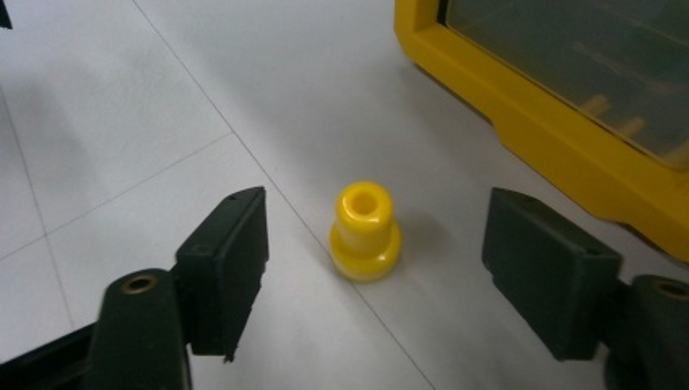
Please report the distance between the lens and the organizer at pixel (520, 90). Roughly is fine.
Close to 0.14 metres.
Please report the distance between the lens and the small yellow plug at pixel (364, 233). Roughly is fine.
Close to 0.11 metres.
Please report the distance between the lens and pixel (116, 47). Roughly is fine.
Close to 0.22 metres.
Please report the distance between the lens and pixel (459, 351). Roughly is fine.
Close to 0.12 metres.
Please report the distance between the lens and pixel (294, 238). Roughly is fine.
Close to 0.14 metres.
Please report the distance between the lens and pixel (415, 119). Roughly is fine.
Close to 0.17 metres.
